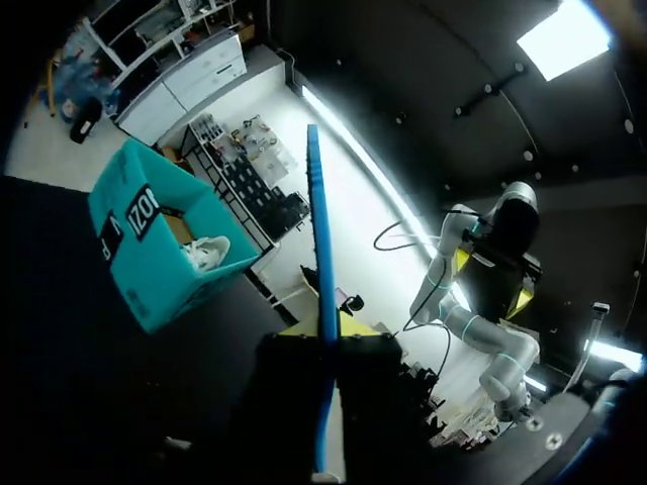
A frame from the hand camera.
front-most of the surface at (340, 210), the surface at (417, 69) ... the surface at (417, 69)
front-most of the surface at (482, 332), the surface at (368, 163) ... the surface at (482, 332)
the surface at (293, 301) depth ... 10.2ft
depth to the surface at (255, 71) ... 8.0ft
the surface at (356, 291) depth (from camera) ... 10.4ft
